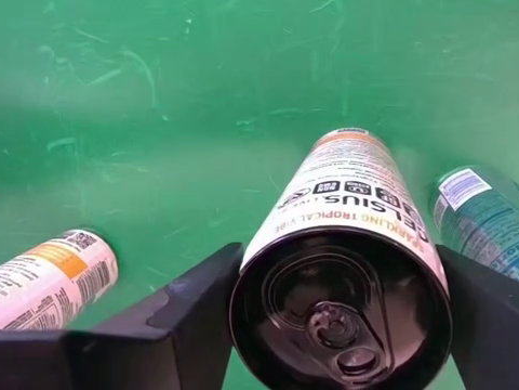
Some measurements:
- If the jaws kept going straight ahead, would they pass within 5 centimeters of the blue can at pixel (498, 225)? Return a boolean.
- false
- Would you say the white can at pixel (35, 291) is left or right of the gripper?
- Pretty sure it's left.
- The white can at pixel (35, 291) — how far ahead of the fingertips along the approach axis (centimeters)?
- 7.9 centimeters.
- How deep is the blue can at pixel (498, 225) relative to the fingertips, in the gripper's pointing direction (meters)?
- Roughly 0.043 meters.
